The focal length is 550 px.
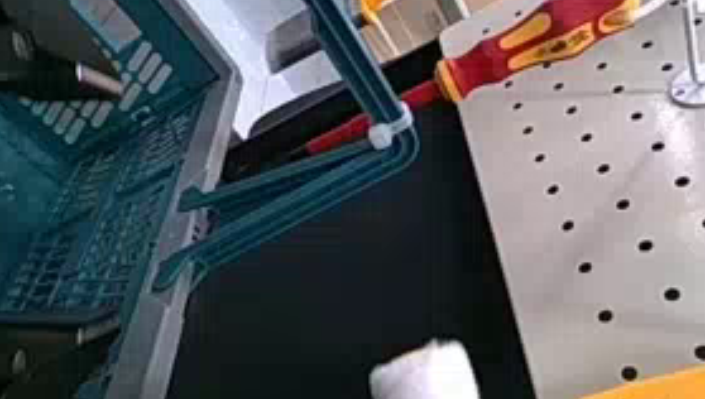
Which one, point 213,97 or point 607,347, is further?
point 213,97

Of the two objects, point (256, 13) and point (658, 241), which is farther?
point (256, 13)

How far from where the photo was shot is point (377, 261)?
0.37 metres

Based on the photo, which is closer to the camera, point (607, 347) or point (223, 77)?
point (607, 347)

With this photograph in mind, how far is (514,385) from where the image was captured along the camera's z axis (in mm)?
261

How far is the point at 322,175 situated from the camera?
0.750 feet

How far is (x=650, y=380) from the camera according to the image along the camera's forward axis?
20.0 centimetres

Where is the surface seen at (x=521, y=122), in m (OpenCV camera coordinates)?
(0.112, -0.051, 0.362)

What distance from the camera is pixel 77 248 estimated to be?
29.8cm

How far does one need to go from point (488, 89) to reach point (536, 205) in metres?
0.13

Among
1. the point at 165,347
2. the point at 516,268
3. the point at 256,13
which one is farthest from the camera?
the point at 256,13

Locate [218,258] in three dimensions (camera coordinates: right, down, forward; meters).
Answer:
(-0.057, 0.025, 0.232)

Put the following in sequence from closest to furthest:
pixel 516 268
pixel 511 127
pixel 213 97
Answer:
pixel 516 268 < pixel 213 97 < pixel 511 127

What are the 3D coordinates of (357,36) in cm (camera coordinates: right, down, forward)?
(0.2, -5.4, 18.1)

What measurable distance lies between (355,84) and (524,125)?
0.20 metres

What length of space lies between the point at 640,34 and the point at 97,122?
37.3 centimetres

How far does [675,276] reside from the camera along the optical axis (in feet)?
0.79

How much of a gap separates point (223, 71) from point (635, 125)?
24.9 cm

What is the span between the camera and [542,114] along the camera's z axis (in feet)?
1.17

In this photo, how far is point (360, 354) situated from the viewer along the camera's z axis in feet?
1.06

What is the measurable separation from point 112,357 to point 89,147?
0.755 feet

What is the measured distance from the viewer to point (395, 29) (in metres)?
5.45

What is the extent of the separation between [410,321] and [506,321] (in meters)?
0.06
